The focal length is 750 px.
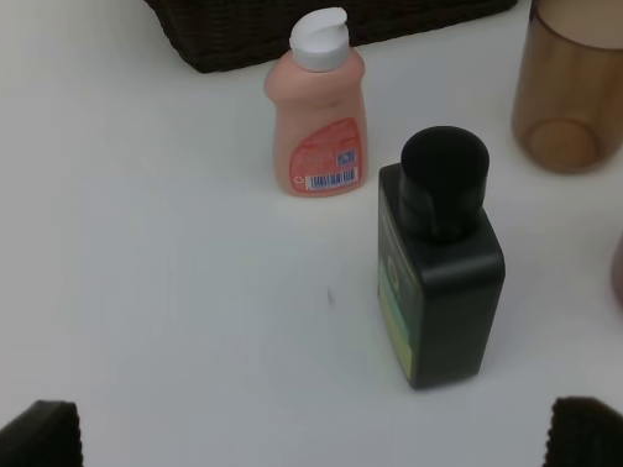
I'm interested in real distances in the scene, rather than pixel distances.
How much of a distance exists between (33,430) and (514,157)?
1.342 ft

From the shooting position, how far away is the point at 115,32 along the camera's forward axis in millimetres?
547

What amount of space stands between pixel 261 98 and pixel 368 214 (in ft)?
0.394

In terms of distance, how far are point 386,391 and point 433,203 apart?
0.463 feet

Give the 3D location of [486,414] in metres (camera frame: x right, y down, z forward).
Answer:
(0.085, 0.088, 0.372)

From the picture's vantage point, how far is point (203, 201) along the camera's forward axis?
456 millimetres

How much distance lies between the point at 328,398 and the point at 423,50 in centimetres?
26.6

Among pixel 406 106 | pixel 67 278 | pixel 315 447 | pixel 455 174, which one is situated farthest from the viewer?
pixel 406 106

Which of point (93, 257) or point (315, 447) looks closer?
point (315, 447)

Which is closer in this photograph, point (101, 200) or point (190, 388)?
point (190, 388)

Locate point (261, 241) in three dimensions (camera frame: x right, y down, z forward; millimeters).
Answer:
(-29, 5, 437)

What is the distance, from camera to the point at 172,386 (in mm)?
386

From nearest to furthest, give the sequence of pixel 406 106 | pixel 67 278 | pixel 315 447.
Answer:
pixel 315 447, pixel 67 278, pixel 406 106

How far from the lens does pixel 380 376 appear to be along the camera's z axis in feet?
1.266

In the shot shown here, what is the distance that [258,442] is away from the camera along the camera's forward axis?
1.206 feet

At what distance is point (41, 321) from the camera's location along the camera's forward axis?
1.348ft

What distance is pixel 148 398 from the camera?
1.257 ft

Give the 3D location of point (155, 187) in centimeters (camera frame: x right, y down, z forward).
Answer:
(-9.7, -2.9, 46.3)

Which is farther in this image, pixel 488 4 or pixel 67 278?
pixel 488 4

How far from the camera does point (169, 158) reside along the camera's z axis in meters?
0.477

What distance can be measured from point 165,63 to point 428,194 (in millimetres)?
312

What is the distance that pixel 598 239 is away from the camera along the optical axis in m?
0.429

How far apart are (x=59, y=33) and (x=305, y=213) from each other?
0.807 ft
